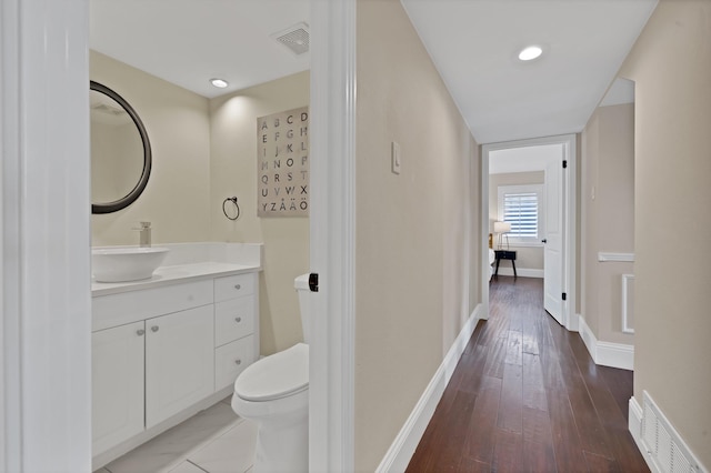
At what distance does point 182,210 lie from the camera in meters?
2.64

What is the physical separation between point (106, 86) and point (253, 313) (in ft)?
5.95

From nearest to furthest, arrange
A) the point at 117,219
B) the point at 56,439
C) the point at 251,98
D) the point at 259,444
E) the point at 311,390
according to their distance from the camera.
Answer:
the point at 56,439, the point at 311,390, the point at 259,444, the point at 117,219, the point at 251,98

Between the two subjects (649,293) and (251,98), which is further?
(251,98)

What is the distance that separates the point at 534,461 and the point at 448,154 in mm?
1892

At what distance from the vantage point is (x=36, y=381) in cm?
41

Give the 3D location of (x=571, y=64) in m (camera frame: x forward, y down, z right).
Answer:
(2.10, -1.09, 1.37)

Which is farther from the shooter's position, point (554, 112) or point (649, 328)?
point (554, 112)

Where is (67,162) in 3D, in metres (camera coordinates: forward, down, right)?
(0.44, -0.10, -0.38)

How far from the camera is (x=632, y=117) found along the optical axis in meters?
2.54

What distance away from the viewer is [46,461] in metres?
0.42

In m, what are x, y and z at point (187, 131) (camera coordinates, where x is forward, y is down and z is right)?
(2.67, -0.84, -1.35)

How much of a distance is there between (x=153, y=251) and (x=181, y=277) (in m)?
0.22

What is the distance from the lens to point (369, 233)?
3.97ft

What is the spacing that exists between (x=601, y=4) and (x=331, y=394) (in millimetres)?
2078

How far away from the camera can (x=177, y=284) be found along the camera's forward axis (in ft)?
6.35

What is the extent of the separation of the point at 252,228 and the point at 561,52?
237cm

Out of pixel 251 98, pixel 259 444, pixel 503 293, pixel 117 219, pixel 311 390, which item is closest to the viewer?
pixel 311 390

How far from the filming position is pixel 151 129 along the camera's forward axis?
8.00 feet

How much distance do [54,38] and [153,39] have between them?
2.02m

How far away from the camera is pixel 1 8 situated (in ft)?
1.29

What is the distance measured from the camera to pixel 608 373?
249 cm
